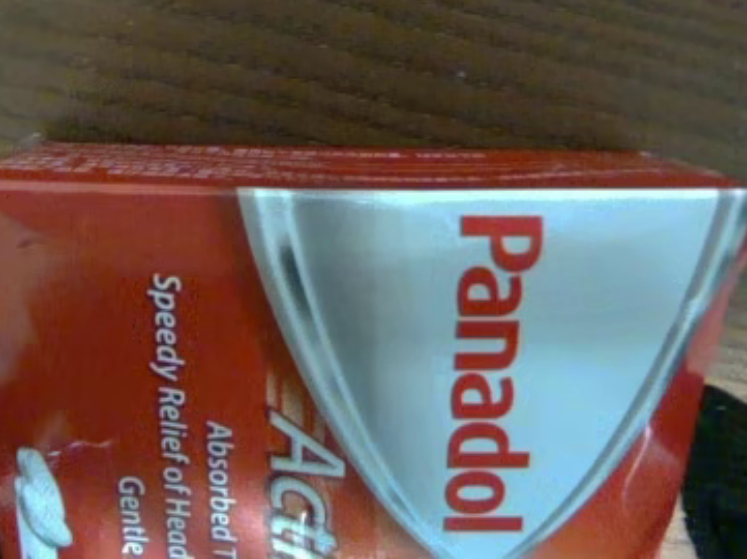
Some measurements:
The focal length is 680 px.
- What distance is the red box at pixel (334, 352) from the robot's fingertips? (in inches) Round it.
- approx. 1 inch
